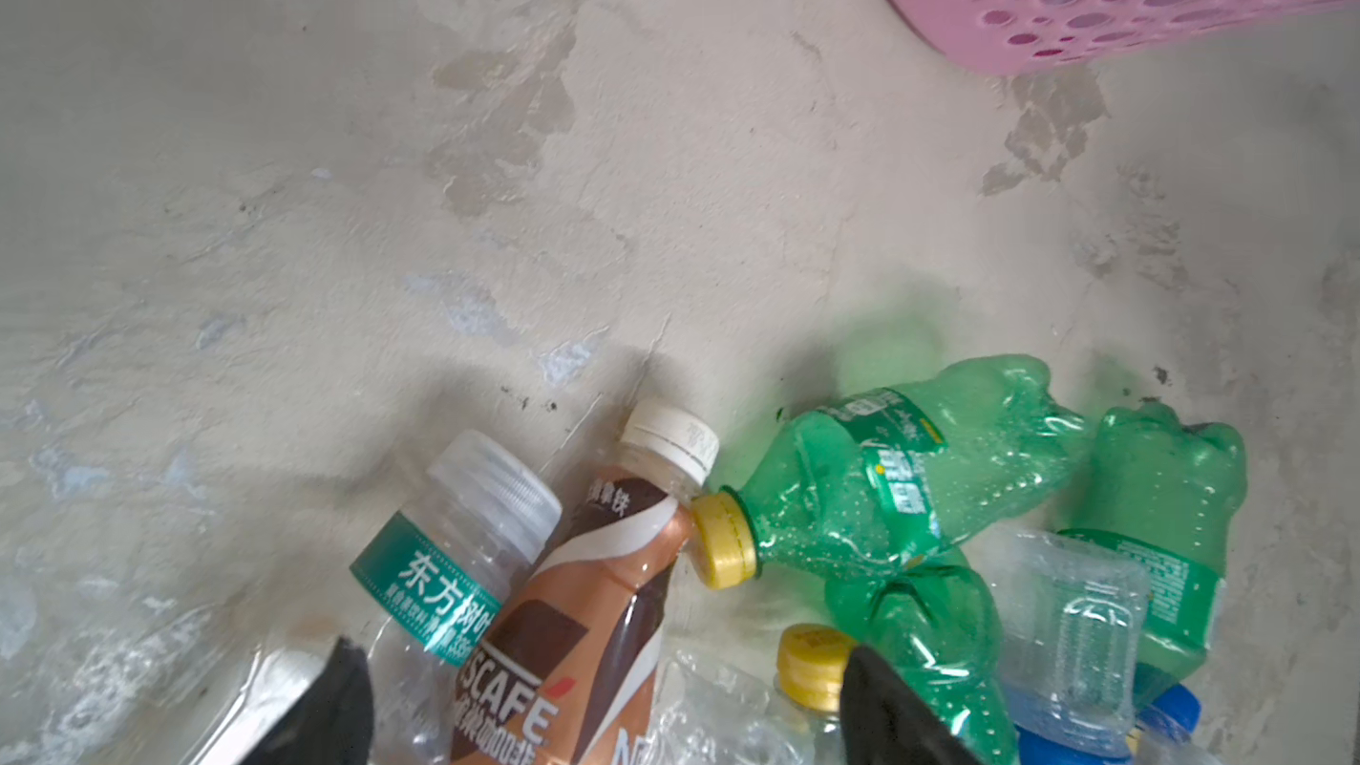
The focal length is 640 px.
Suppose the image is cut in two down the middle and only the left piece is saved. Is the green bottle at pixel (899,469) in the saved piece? no
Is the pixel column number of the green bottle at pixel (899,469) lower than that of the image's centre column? no
